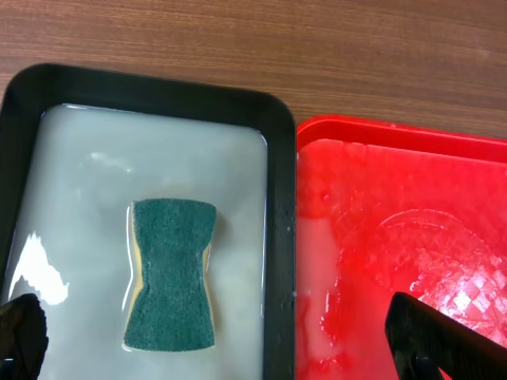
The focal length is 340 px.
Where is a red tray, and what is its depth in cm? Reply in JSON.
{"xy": [425, 202], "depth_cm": 27.6}
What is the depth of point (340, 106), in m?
0.292
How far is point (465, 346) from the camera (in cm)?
6.6
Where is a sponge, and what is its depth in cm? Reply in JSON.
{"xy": [171, 223], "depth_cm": 21.1}
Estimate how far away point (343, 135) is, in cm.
27.5
